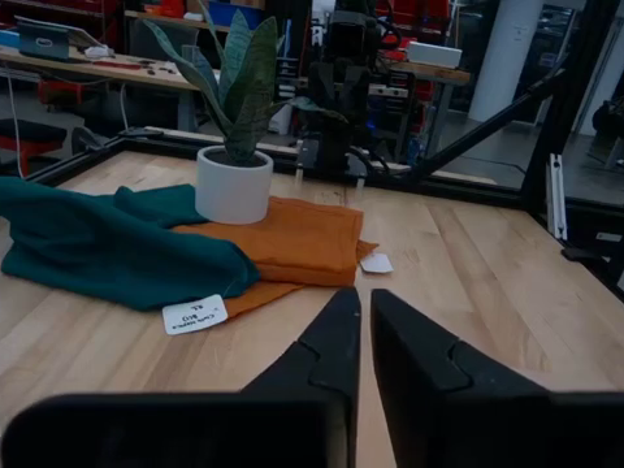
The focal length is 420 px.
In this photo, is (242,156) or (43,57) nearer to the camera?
(242,156)

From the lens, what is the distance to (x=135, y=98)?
2.66m

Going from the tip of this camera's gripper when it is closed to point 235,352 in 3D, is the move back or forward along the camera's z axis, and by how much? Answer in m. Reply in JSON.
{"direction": "forward", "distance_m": 0.223}

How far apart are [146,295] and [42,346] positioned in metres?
0.08

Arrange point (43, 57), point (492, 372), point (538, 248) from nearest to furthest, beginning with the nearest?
point (492, 372), point (538, 248), point (43, 57)

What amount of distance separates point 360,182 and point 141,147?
404 millimetres

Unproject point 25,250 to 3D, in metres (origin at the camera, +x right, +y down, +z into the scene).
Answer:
(-0.264, 0.015, 0.394)

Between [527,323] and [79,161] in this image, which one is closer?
[527,323]

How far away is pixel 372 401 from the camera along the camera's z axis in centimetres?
30.6

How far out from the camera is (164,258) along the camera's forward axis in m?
0.39

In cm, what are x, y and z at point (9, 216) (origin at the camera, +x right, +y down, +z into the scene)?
(-27.1, -1.6, 38.4)

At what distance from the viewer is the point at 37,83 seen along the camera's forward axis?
364.5 centimetres

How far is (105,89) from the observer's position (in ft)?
8.95

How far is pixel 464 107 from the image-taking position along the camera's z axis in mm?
5183

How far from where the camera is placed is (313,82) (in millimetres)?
530

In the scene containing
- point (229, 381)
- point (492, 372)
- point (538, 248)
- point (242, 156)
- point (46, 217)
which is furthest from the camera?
point (538, 248)

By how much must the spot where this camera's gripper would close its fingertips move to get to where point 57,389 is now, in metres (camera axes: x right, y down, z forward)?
(-0.182, 0.083, 0.172)

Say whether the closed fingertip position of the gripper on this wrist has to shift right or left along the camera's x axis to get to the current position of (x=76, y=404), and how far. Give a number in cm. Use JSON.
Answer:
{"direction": "left", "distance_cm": 3.4}

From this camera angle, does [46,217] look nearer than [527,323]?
Yes

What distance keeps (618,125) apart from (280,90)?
77.5 centimetres

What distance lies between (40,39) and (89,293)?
2.40 m

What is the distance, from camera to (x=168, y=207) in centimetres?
53.6

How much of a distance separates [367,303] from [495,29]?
541.1 cm

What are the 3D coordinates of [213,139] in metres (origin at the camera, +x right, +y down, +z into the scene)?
(-0.201, -0.194, 0.875)

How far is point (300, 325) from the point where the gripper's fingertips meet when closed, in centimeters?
27.3

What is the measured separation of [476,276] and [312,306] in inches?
8.77

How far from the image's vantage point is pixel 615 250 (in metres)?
0.75
